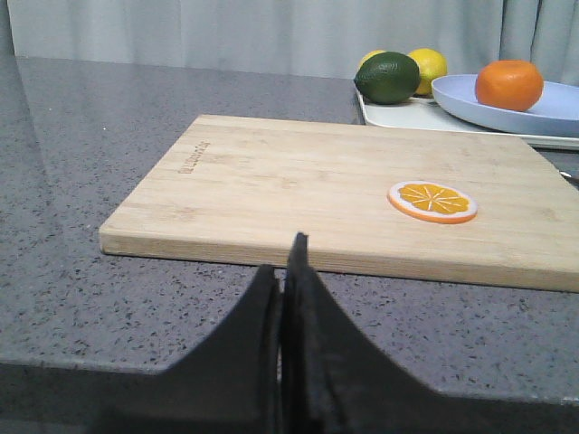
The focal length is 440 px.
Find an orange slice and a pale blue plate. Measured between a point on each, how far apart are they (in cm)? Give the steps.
Orange slice: at (427, 201), depth ~ 30.0 cm
Pale blue plate: at (555, 103), depth ~ 60.3 cm
Offset across the image ~ 29.5 cm
Depth offset = 60.3 - 30.0 = 30.3 cm
Total distance = sqrt(offset across the image**2 + depth offset**2) = sqrt(29.5**2 + 30.3**2) = 42.3 cm
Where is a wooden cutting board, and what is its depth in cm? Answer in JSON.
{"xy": [242, 184], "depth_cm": 31.7}
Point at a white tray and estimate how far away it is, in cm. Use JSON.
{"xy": [421, 113], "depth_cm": 57.2}
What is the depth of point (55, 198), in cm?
31.9
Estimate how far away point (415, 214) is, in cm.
28.5
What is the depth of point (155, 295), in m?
0.230
